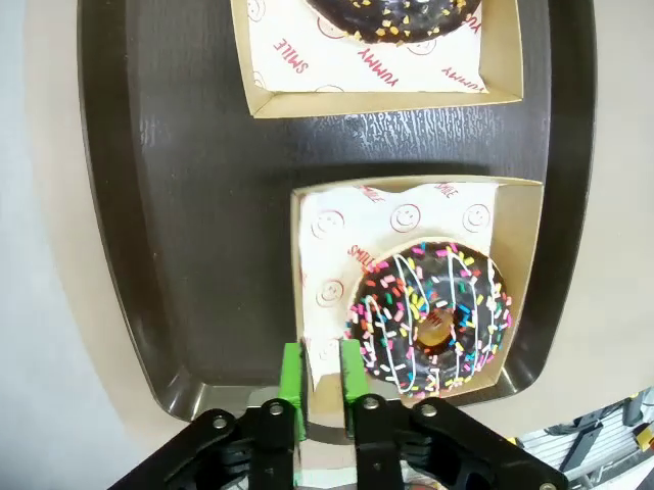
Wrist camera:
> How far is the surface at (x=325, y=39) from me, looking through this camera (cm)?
16
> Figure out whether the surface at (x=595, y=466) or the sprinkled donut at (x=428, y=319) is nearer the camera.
sprinkled donut at (x=428, y=319)
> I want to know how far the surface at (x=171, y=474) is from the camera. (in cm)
7
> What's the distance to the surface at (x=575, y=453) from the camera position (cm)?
60
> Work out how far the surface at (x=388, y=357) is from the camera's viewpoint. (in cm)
19
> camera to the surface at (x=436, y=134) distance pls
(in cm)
19
